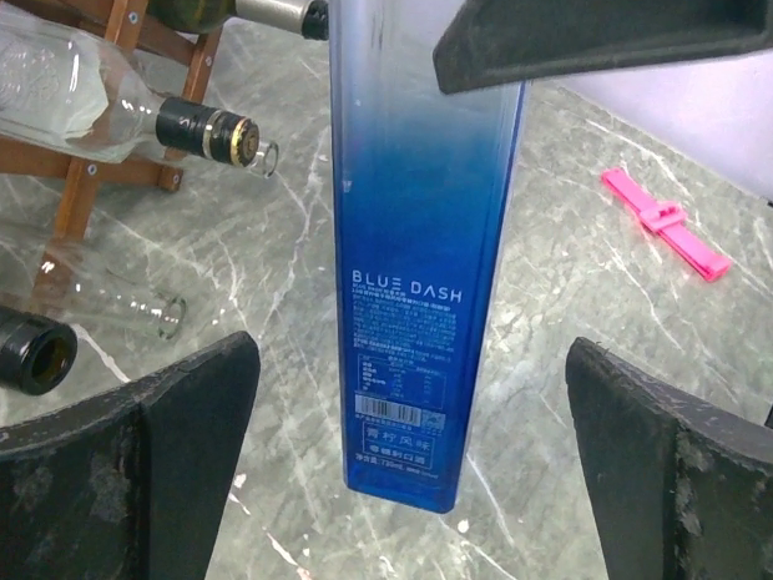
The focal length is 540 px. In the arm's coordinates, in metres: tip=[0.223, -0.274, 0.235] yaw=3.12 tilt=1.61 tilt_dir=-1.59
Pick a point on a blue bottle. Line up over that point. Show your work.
Blue bottle: at (424, 142)
Spot straight below the gripper: (354, 560)
Gap right in the picture: about -0.001 m
Gap up in the picture: about 0.058 m
Picture right, in the arm's axes = (cos(yaw), sin(yaw)) = (cos(3.12), sin(3.12)) = (-1.000, 0.022)
Picture up, in the arm's axes = (-sin(yaw), cos(yaw)) = (-0.022, -1.000)
Move = gap right * picture right + gap up * picture up = -0.001 * (-1.000, 0.022) + 0.058 * (-0.022, -1.000) = (0.000, -0.058) m
New position = tip + move = (0.223, -0.274) + (0.000, -0.058) = (0.223, -0.332) m
Length of the move = sqrt(0.000^2 + (-0.058)^2) = 0.058 m
Lined up to begin with (within 0.02 m)? 0.058 >= 0.02, so no
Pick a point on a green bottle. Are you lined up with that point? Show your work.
Green bottle: at (193, 6)
Spot straight below the gripper: (354, 560)
Gap right in the picture: about -0.165 m
Gap up in the picture: about 0.330 m
Picture right, in the arm's axes = (cos(yaw), sin(yaw)) = (cos(3.12), sin(3.12)) = (-1.000, 0.022)
Picture up, in the arm's axes = (-sin(yaw), cos(yaw)) = (-0.022, -1.000)
Move = gap right * picture right + gap up * picture up = -0.165 * (-1.000, 0.022) + 0.330 * (-0.022, -1.000) = (0.158, -0.334) m
New position = tip + move = (0.223, -0.274) + (0.158, -0.334) = (0.381, -0.608) m
Length of the move = sqrt(0.158^2 + (-0.334)^2) = 0.369 m
Lined up (within 0.02 m)? 0.369 >= 0.02, so no
